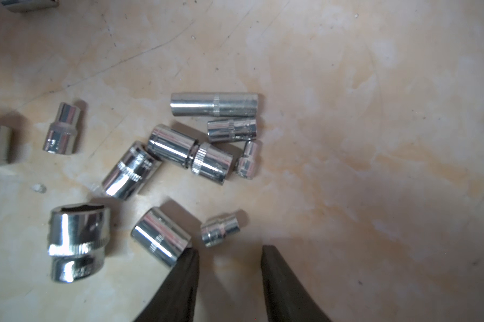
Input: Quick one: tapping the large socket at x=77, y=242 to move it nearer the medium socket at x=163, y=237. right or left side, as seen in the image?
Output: left
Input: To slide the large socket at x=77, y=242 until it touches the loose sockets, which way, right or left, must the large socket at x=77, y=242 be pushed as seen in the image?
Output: right
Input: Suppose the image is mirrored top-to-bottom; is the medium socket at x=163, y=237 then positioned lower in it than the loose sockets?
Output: no
